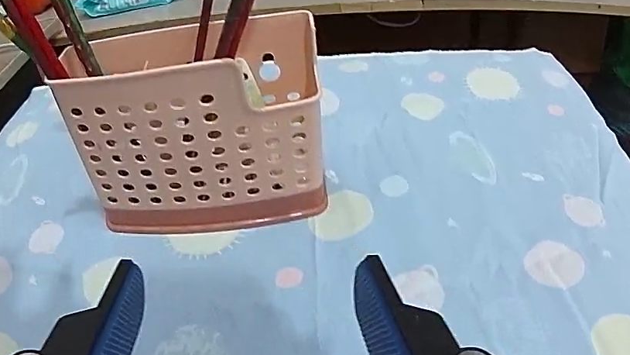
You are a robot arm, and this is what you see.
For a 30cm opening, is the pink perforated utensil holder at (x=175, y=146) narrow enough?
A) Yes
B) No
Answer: A
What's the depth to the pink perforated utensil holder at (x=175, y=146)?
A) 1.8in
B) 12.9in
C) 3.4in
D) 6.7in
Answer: B
